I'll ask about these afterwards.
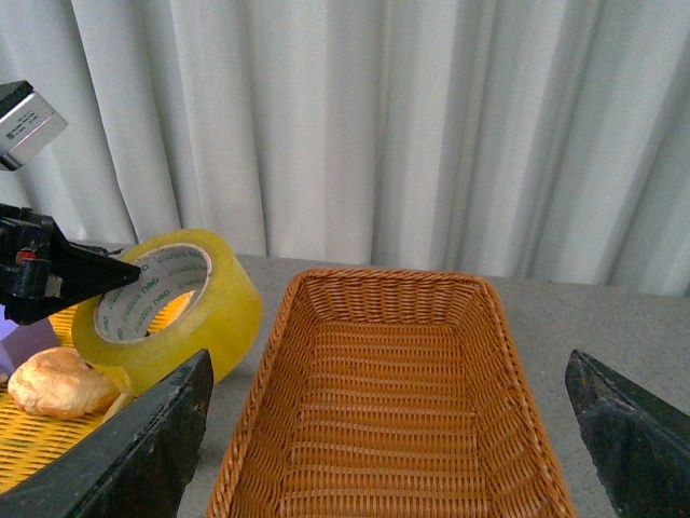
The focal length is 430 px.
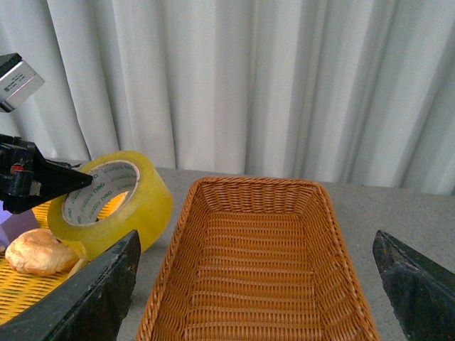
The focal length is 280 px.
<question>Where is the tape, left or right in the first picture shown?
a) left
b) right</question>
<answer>a</answer>
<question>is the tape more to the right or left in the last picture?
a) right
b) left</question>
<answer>b</answer>
